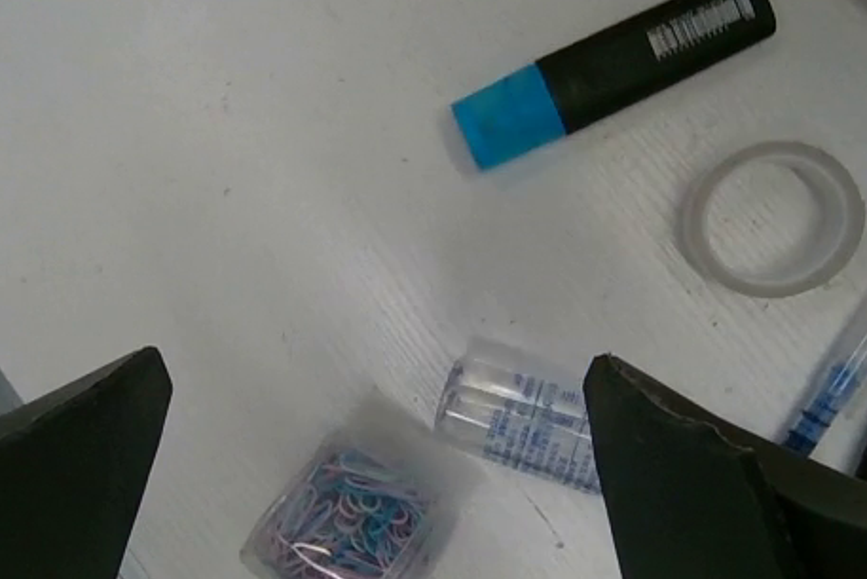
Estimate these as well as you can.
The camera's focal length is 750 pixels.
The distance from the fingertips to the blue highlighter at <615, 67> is 6in.
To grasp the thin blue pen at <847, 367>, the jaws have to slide right.
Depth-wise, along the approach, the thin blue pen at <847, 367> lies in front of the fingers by 2in.
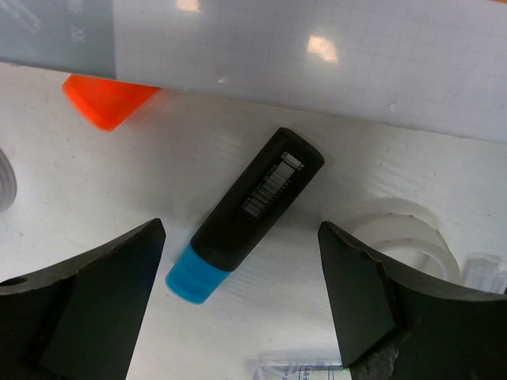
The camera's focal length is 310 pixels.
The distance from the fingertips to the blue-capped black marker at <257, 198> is 1in.
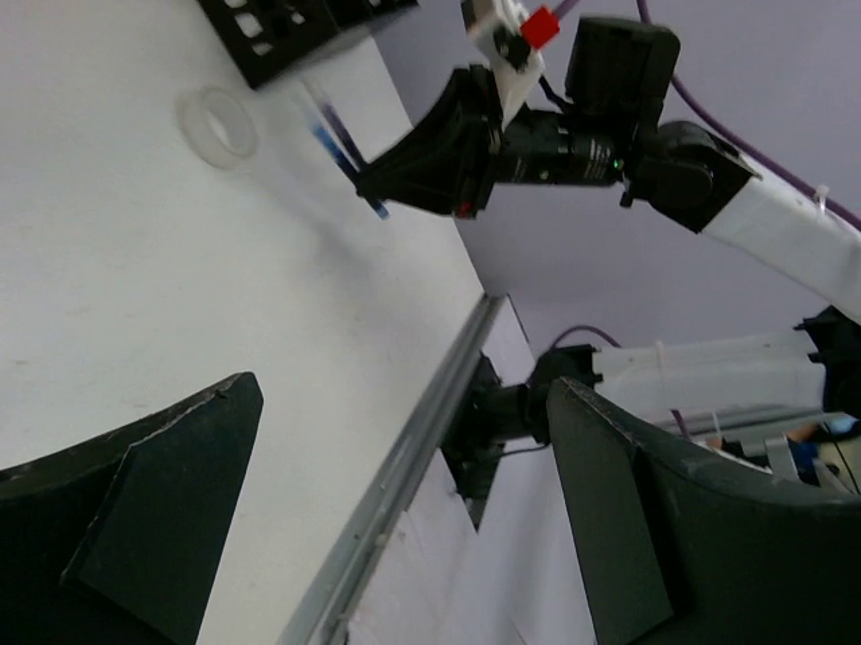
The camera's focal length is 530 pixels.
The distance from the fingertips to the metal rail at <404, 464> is 13in.
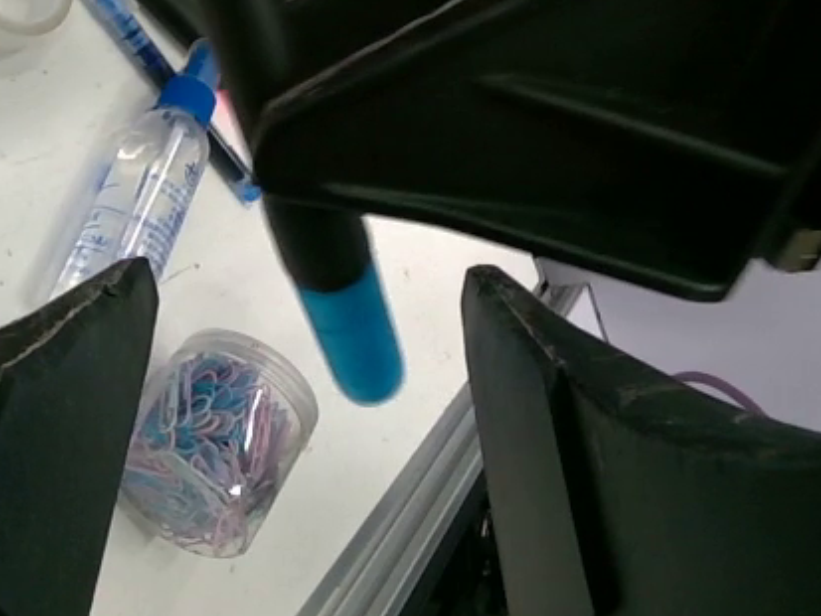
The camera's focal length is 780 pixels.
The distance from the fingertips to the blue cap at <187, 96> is 7in.
